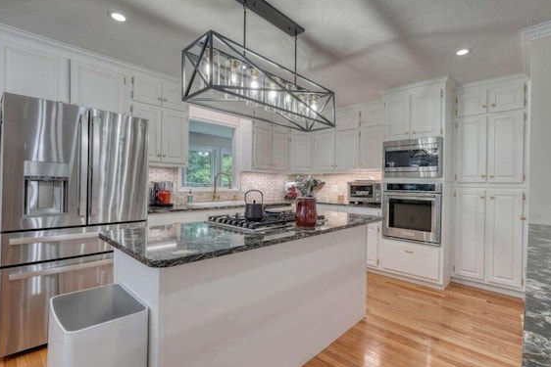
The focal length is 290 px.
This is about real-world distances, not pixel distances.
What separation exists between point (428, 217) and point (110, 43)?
3.82m

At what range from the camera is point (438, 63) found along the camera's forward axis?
9.47 feet

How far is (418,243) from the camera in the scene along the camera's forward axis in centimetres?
346

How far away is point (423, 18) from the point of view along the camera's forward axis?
2092 mm

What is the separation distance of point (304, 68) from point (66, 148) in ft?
7.56

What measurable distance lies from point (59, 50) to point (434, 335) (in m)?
4.15

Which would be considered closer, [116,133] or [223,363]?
[223,363]

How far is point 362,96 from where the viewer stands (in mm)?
4011

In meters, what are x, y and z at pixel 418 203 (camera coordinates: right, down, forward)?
(1.78, 0.25, 3.46)

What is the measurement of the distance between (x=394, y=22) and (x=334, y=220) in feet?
5.26

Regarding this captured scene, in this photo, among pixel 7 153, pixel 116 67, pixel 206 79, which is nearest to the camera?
pixel 206 79

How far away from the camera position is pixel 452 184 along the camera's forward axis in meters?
3.50

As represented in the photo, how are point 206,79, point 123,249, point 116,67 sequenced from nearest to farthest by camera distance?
1. point 123,249
2. point 206,79
3. point 116,67

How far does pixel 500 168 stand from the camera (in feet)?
10.5

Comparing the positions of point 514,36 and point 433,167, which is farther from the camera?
point 433,167

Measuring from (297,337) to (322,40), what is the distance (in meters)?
2.36

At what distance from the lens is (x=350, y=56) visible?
277 cm

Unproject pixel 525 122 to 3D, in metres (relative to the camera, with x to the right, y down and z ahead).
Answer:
(2.78, -0.67, 3.03)

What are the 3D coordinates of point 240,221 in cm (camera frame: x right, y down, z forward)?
(-23, 26, 192)

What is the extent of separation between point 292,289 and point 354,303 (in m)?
0.93

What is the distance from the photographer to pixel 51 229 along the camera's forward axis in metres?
2.28

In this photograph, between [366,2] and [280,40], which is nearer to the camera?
[366,2]

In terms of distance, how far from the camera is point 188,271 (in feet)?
4.44
